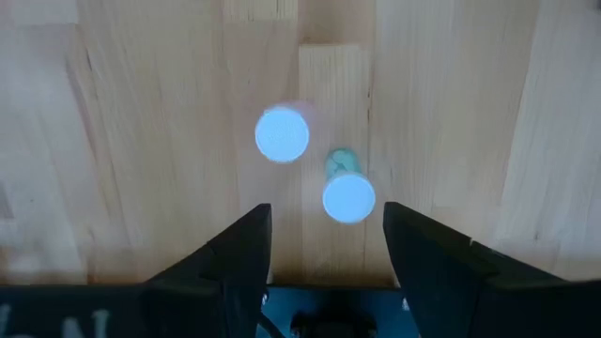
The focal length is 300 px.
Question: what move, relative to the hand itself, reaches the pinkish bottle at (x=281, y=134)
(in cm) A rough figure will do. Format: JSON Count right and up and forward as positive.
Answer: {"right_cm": -2, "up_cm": 2, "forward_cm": 5}

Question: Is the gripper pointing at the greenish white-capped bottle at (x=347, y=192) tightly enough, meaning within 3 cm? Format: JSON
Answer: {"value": true}

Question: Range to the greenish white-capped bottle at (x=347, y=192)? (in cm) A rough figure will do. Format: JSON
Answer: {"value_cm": 15}

